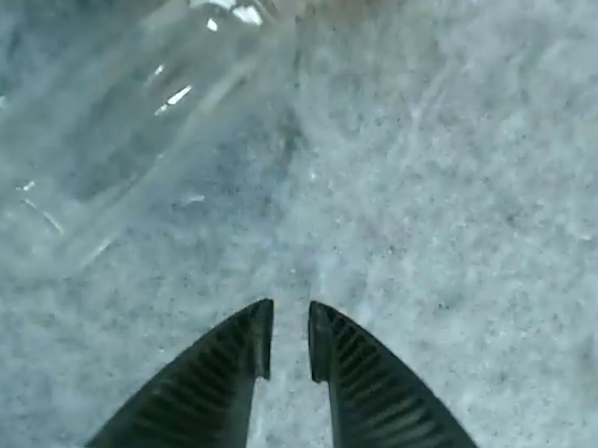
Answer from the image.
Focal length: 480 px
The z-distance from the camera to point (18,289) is 6.1 in.
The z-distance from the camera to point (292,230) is 6.2 in.
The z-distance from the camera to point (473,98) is 6.1 in.
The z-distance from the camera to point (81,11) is 5.9 in.
